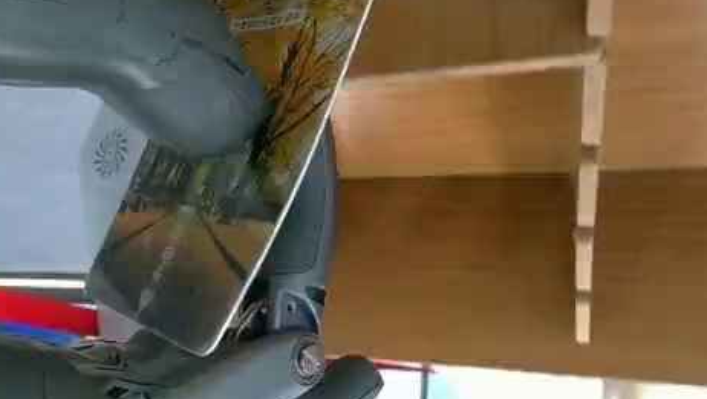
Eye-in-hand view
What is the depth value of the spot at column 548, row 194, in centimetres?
23.2 centimetres
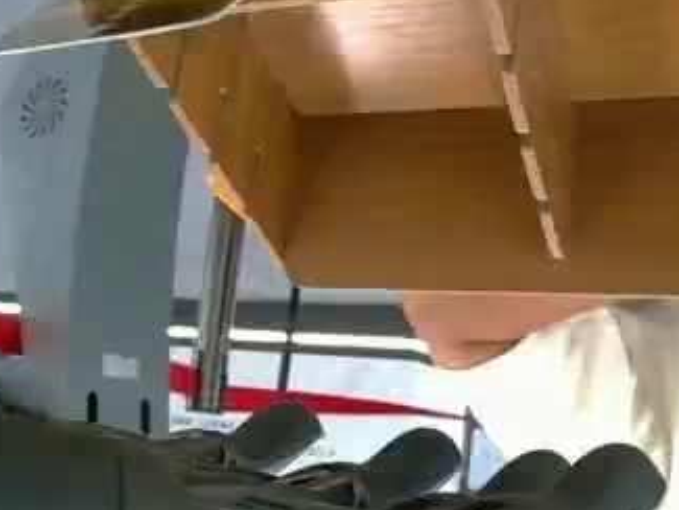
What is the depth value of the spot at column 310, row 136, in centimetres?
31.7 centimetres
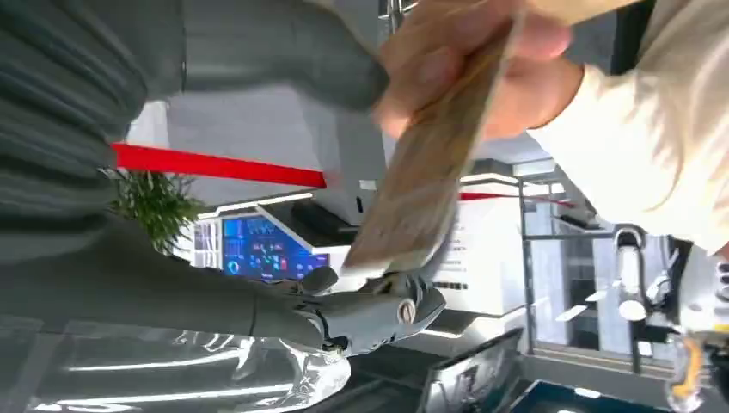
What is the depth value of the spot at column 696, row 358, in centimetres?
133.3 centimetres
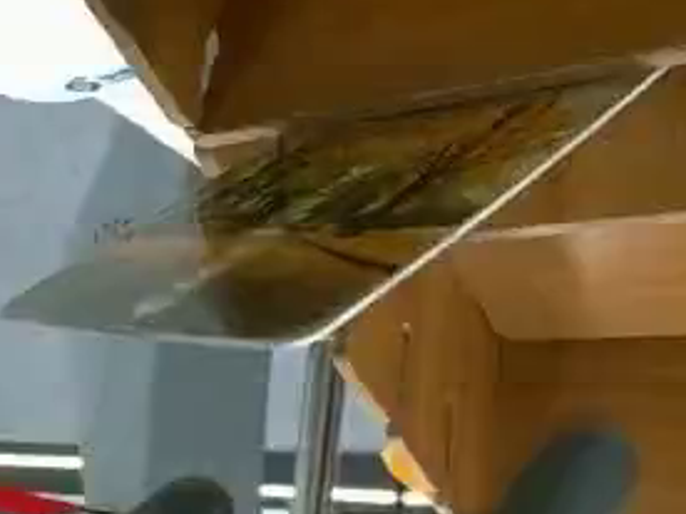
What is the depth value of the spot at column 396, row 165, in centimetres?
13.8 centimetres
